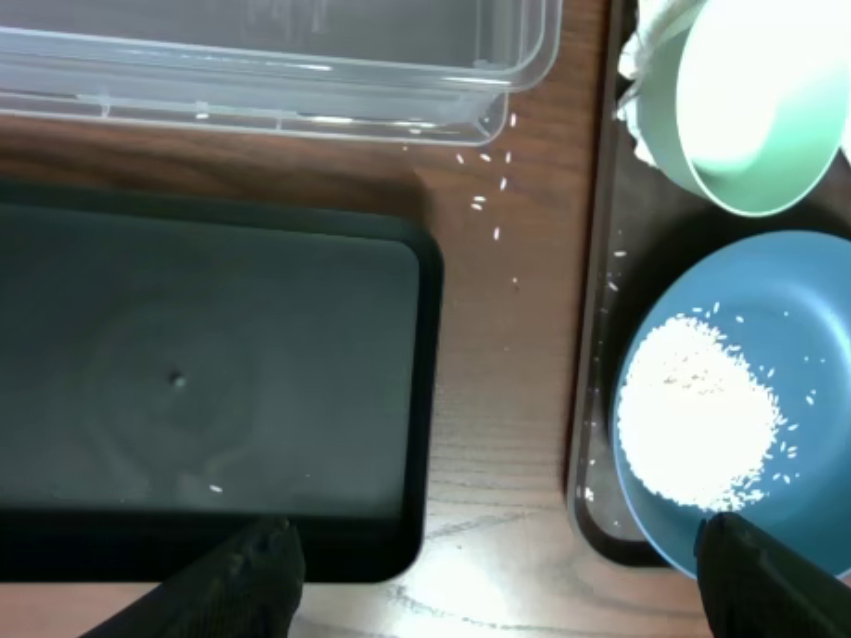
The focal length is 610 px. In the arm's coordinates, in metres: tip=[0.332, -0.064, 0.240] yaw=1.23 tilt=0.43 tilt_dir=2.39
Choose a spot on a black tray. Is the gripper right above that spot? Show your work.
Black tray: at (169, 370)
Where the gripper would land: (413, 369)
Offset right in the image ≈ -0.126 m
Offset up in the image ≈ 0.001 m
Image right, in the arm's axes = (cos(yaw), sin(yaw)) = (cos(1.23), sin(1.23)) = (0.334, 0.942)
Image up, in the arm's axes = (-sin(yaw), cos(yaw)) = (-0.942, 0.334)
Move = offset right × image right + offset up × image up = -0.126 × (0.334, 0.942) + 0.001 × (-0.942, 0.334) = (-0.043, -0.118) m
Target = tip + move = (0.332, -0.064) + (-0.043, -0.118) = (0.289, -0.182) m
Distance to move = √((-0.043)² + (-0.118)²) = 0.126 m
Lined up (within 0.02 m)? 0.126 ≥ 0.02, so no
